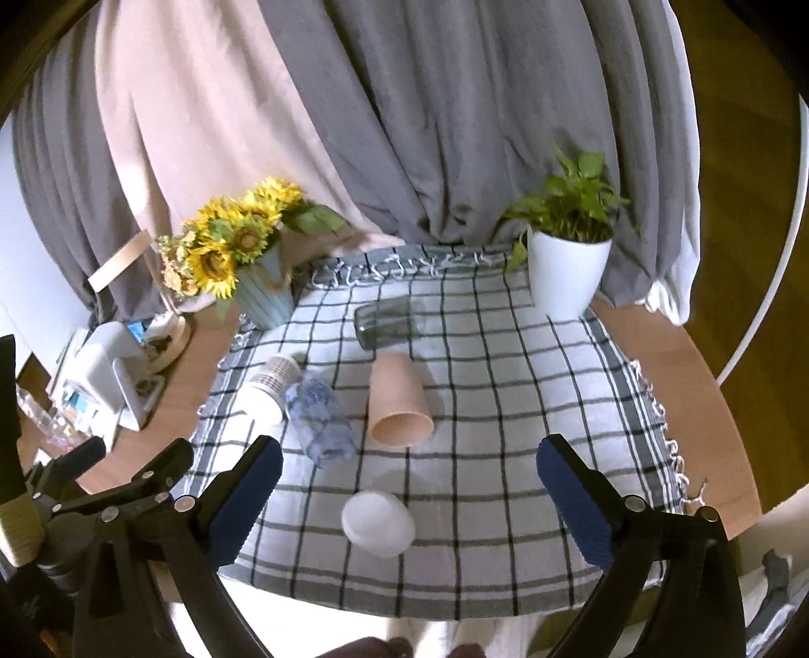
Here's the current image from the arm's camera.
If the white potted plant were mistakenly moved to exactly where the white paper cup seen at [268, 387] is, would it shift to the right or left?

left

For the small white cup seen at [379, 521] to have a smaller x coordinate than the white potted plant, which way must the x-axis increase across the image: left or right?

right

Using screen coordinates where y increases downward, is the dy needed to move a cursor from the white potted plant to the white paper cup seen at [268, 387] negative or positive?

positive

After a quarter turn clockwise of the image, which of the small white cup seen at [379, 521] or the pink cup seen at [397, 402] lies closer to the right edge?

the pink cup

If a zoomed-in crop is centered on the white paper cup seen at [268, 387] and I want it on the pink cup seen at [397, 402] instead, which way do I slide the crop, right or left?

right

In a depth visualization where nearer surfaces are drawn brighter, which would appear darker, the white potted plant or the small white cup seen at [379, 521]?

the white potted plant

